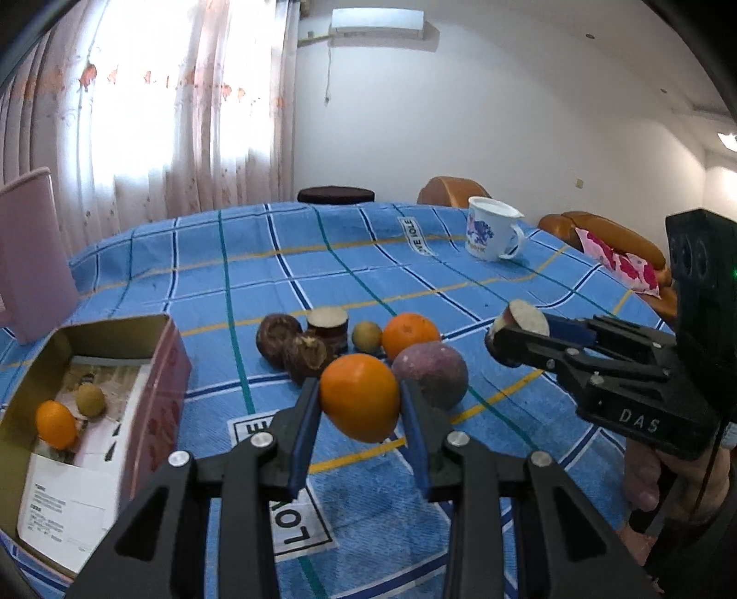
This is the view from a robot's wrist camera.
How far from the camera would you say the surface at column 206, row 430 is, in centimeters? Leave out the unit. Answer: 15.2
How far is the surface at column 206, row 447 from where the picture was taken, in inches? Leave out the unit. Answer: 5.6
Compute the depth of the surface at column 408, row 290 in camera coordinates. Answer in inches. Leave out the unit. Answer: 12.9
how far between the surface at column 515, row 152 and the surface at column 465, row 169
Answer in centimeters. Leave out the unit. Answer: 54.3
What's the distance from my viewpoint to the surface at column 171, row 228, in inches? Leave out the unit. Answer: 13.8
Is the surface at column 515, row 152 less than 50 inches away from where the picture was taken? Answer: No
